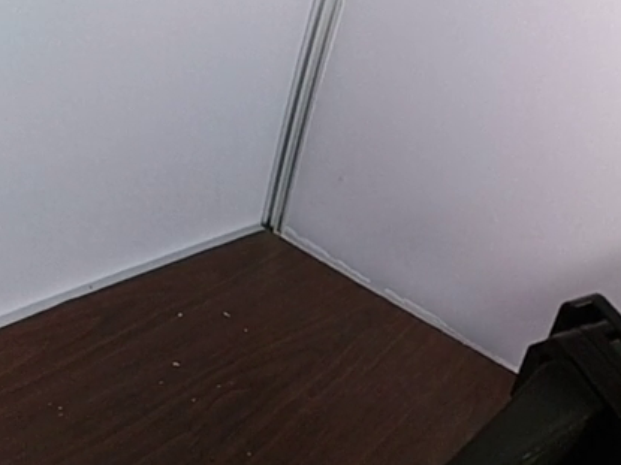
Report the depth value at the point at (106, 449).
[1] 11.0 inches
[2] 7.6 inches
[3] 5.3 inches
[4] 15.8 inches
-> [4]
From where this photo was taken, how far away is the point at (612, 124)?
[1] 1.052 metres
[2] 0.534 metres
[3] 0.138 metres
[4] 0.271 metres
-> [2]
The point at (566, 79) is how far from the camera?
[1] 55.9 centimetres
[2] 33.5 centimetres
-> [1]
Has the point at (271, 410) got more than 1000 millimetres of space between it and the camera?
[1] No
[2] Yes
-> [1]
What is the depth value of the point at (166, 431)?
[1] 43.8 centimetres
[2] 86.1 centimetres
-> [1]
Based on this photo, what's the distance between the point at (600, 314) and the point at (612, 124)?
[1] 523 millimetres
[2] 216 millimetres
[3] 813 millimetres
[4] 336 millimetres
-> [1]
